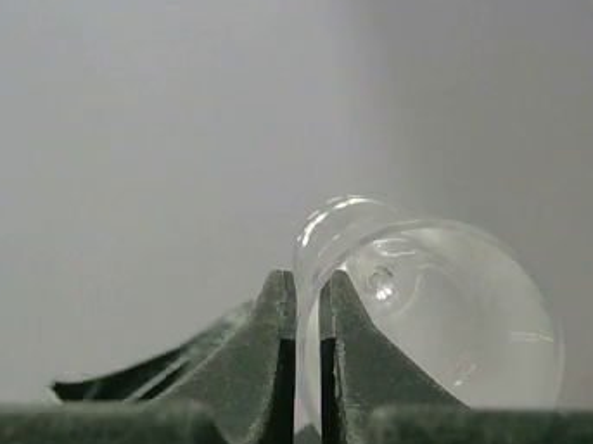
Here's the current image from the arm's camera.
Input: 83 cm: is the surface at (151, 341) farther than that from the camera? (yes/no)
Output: No.
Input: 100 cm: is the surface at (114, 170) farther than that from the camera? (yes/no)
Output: No.
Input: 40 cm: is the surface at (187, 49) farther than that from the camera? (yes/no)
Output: Yes.
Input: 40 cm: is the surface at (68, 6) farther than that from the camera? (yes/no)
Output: Yes.
